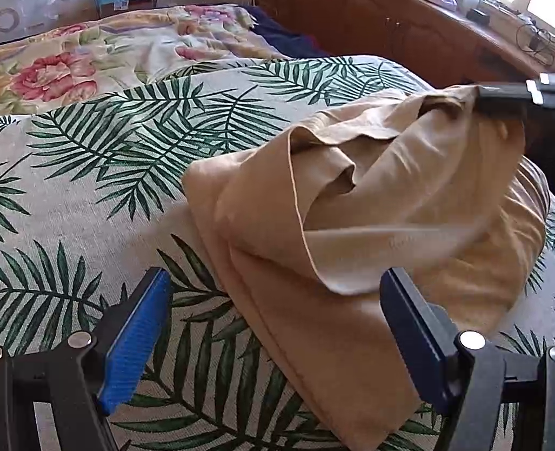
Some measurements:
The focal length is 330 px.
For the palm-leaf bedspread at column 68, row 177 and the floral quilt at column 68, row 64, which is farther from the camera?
the floral quilt
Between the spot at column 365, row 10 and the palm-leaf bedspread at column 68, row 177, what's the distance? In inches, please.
60.0 inches
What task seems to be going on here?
Folding or handling cloth
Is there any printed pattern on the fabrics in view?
Yes, there is
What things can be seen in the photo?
A tan cloth, a leaf-print sheet, a floral cover, some dark blue fabric, brown wooden furniture and gripper parts.
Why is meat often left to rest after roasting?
So it keeps its juices
